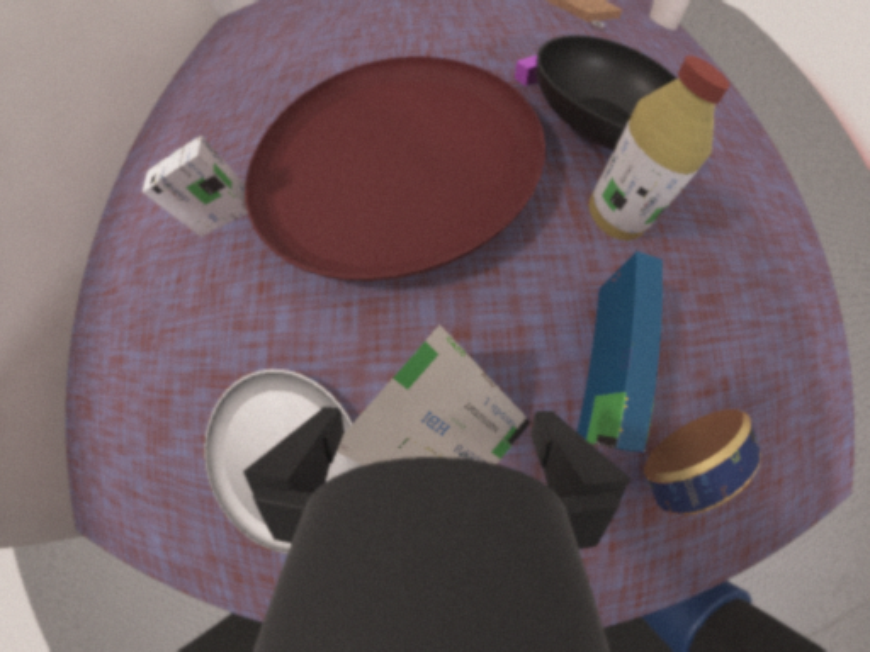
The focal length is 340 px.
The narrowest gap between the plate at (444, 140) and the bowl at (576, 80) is 1.6 centimetres.
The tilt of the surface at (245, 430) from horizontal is 0 deg.
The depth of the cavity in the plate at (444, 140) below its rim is 2.5 centimetres.
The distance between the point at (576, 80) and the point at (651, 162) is 21.4 centimetres.
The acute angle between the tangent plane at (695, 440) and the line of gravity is 0 deg.
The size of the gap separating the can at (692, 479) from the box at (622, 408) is 3.1 centimetres.
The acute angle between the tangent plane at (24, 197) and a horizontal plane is 90 deg.
